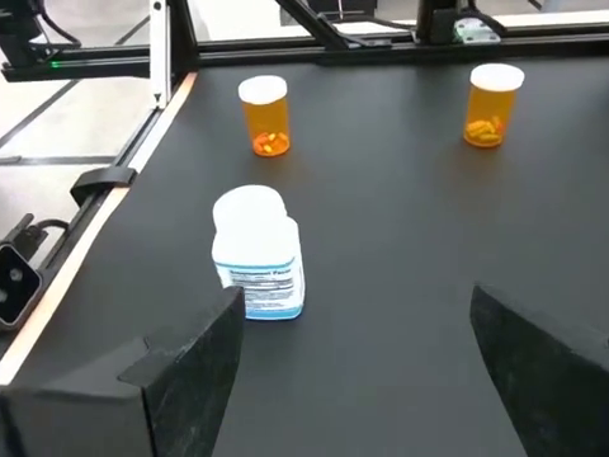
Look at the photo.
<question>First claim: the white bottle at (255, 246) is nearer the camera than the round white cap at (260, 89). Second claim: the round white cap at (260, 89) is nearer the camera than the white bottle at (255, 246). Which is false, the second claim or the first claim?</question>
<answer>the second claim</answer>
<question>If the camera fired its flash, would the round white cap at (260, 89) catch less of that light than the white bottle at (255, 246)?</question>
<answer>yes</answer>
